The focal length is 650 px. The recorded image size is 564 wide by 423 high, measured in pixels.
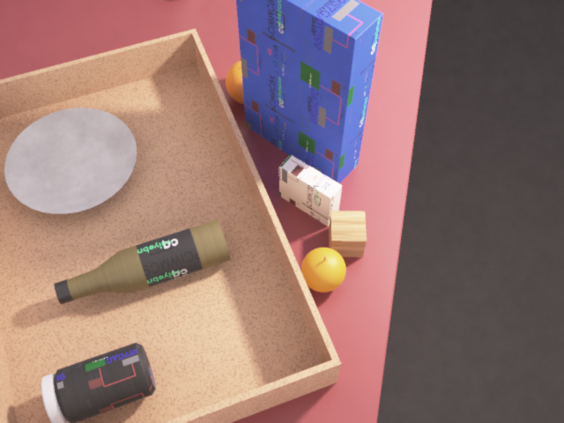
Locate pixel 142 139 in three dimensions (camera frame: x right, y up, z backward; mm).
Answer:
(-222, 114, -1036)

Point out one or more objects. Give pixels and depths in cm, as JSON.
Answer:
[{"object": "plate", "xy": [70, 160], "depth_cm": 101.0}, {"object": "box", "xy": [308, 189], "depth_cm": 91.1}, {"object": "block", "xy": [347, 233], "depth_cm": 89.5}, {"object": "bottle", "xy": [151, 263], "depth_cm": 85.9}]

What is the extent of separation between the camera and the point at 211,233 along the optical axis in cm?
87.8

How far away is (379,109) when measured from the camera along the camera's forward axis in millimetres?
1071

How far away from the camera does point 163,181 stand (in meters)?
0.994

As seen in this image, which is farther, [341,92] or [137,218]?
[137,218]

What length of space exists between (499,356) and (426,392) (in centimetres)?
23.2

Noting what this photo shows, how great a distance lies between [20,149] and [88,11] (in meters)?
0.332

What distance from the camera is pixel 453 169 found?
6.860 feet

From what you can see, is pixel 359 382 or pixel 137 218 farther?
pixel 137 218

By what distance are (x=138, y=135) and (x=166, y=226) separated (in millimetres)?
180

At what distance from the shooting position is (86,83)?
1.064m

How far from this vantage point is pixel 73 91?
106.8cm

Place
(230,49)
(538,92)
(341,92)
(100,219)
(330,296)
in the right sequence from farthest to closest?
1. (538,92)
2. (230,49)
3. (100,219)
4. (330,296)
5. (341,92)

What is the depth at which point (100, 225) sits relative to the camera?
3.130ft

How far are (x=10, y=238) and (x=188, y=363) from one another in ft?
1.081

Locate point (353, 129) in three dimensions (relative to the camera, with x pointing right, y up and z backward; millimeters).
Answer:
(100, 113, -904)

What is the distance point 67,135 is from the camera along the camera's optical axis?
1.033 meters
